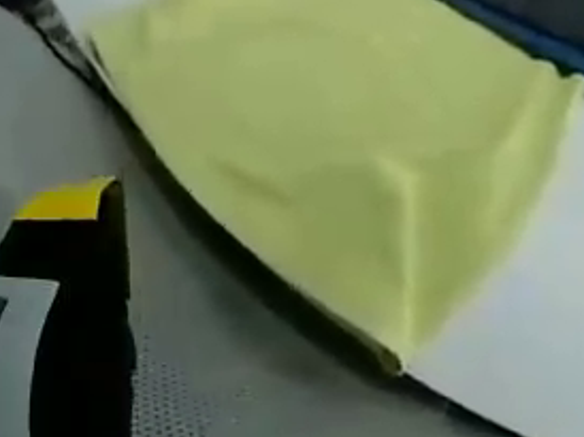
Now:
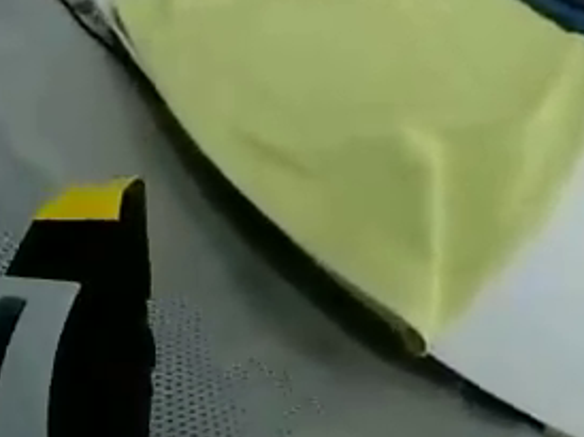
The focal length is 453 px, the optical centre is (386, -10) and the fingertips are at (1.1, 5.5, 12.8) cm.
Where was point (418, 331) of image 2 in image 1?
[394, 352]
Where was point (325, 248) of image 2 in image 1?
[301, 275]
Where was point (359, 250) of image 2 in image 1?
[334, 277]
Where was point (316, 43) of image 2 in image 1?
[290, 75]
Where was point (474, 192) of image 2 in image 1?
[444, 220]
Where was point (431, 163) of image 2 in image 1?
[403, 192]
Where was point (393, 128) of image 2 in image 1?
[367, 157]
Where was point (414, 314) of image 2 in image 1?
[389, 337]
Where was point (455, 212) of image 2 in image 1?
[426, 239]
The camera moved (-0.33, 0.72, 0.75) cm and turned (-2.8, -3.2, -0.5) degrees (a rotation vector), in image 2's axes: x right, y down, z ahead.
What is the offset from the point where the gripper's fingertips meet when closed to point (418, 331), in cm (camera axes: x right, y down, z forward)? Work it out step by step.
In image 1: (394, 352)
Lens distortion: too large to triangulate
Depth ~ 17.0 cm
Right of the camera ~ 1.5 cm
Down from the camera ~ 16.2 cm
Offset = (right, down, depth) - fingertips = (1.5, 16.2, 17.0) - (1.1, 5.5, 12.8) = (0.4, 10.7, 4.2) cm
Between the fingers? no
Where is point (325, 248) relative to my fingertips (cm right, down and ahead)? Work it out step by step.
In image 1: (301, 275)
Lens distortion: too large to triangulate
Depth ~ 20.8 cm
Right of the camera ~ -3.2 cm
Down from the camera ~ 13.5 cm
Offset = (right, down, depth) - fingertips = (-3.2, 13.5, 20.8) - (1.1, 5.5, 12.8) = (-4.3, 8.0, 8.0) cm
Between the fingers? no
